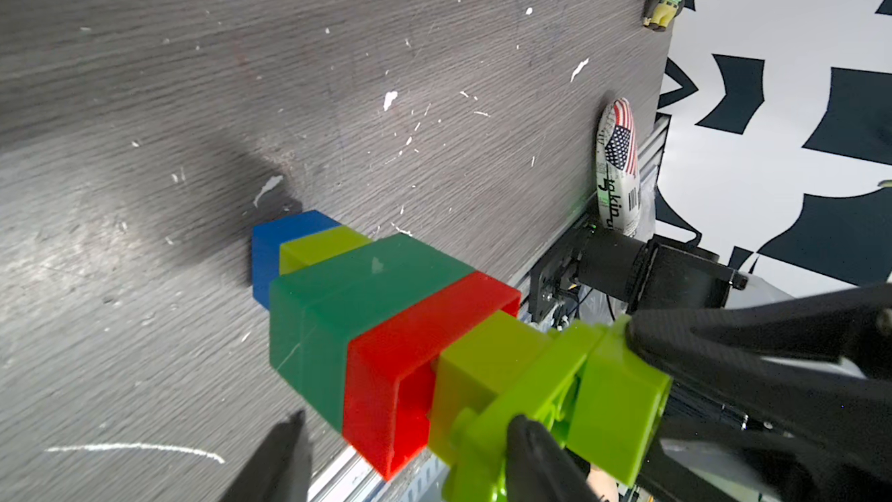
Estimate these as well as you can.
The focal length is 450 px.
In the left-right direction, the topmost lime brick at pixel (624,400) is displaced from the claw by 60 millimeters right.
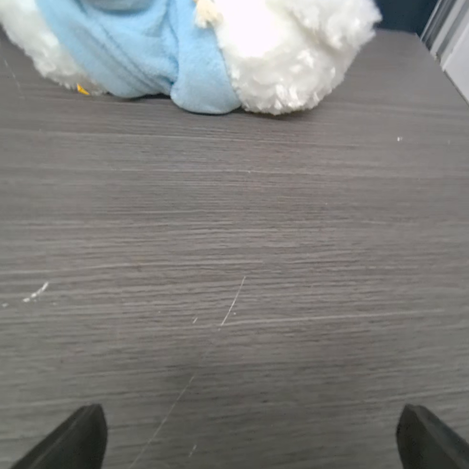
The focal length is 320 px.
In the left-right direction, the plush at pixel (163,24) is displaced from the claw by 55 millimeters left.
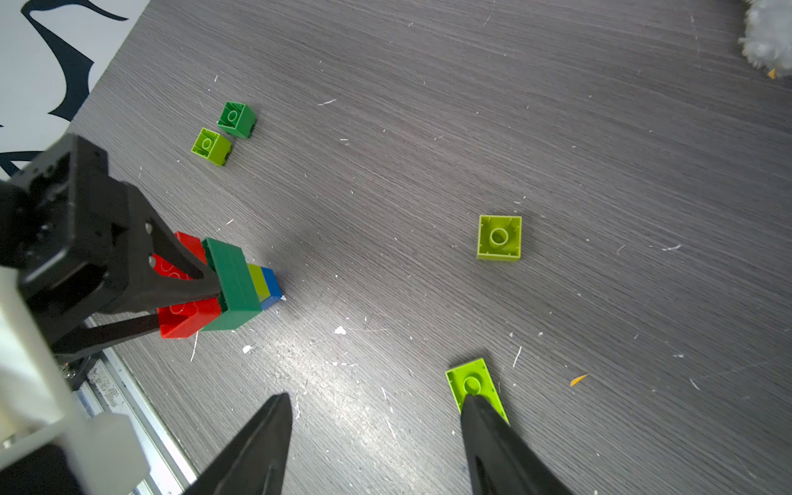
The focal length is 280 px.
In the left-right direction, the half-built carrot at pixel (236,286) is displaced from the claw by 122 millimeters left.
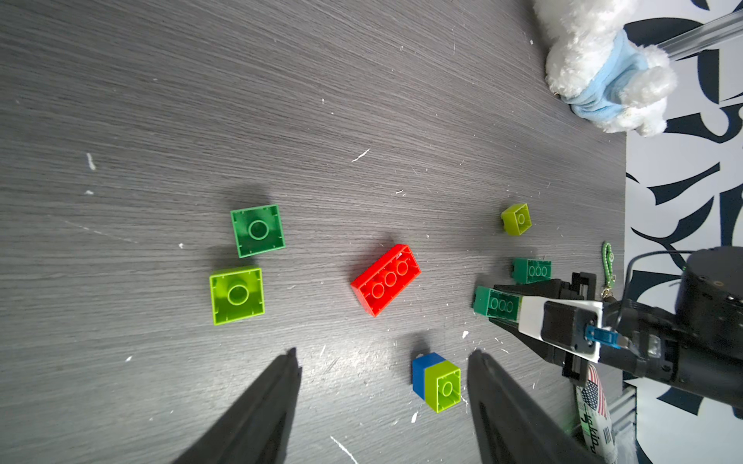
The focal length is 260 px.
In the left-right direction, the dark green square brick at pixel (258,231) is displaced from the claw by 89 millimeters left.
